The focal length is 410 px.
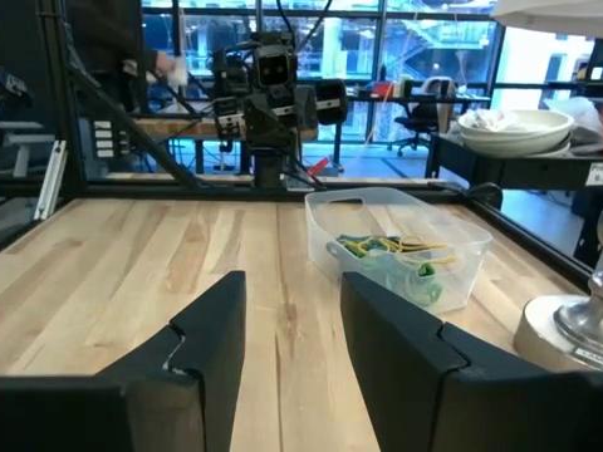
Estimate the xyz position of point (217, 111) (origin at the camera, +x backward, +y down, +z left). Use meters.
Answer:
(-0.564, -0.161, 0.118)

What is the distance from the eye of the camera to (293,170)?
776 mm

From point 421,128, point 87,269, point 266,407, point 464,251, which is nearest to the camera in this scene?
point 266,407

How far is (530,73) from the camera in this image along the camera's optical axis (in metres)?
4.698

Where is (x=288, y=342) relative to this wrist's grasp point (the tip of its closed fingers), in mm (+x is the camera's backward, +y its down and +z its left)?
(-269, 89, 14)

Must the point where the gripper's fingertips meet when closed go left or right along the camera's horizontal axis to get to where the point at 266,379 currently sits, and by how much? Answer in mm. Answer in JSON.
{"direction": "left", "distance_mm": 29}

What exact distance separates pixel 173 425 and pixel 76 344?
376mm

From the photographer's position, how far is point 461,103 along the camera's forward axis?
13.961ft

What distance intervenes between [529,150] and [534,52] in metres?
4.182

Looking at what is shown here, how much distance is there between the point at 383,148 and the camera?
4657mm

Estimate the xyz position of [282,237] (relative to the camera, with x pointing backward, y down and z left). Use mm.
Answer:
(-606, 18, 30)

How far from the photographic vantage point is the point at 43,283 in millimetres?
445

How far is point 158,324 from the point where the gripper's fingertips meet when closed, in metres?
0.321

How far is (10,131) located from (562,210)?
317.4 cm

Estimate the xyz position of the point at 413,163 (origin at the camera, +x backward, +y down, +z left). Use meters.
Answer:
(-4.368, -0.649, -1.158)

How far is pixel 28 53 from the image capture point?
2.783 meters

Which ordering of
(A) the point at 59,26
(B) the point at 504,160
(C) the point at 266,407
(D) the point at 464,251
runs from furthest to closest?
(B) the point at 504,160 > (A) the point at 59,26 > (D) the point at 464,251 > (C) the point at 266,407

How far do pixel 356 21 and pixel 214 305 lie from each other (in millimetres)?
5021

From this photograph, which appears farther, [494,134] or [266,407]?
[494,134]

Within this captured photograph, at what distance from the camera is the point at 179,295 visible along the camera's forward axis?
1.441 ft

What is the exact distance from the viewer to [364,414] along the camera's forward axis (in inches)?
12.02

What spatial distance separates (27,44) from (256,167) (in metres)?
3.035

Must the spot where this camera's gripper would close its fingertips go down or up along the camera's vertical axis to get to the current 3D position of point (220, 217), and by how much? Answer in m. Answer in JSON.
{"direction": "up", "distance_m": 0.032}

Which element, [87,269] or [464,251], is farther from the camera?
[87,269]

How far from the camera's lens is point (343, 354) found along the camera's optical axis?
1.205 feet

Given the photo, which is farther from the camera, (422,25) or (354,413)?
(422,25)

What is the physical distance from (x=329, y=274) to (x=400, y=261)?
0.111 meters
